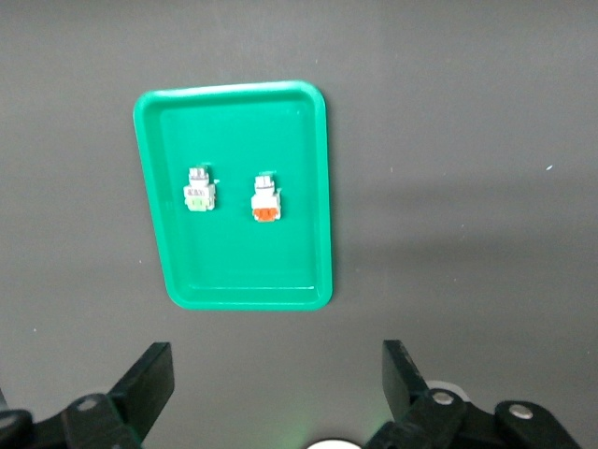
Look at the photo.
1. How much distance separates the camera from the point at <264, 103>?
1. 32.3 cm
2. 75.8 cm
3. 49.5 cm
3
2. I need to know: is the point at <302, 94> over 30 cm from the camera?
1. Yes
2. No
1
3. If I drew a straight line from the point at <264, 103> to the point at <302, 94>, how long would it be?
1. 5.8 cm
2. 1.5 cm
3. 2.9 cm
1
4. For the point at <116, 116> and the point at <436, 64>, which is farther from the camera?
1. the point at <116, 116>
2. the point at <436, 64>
1
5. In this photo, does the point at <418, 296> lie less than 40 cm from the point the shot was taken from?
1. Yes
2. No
2
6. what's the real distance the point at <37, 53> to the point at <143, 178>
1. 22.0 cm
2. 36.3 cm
1
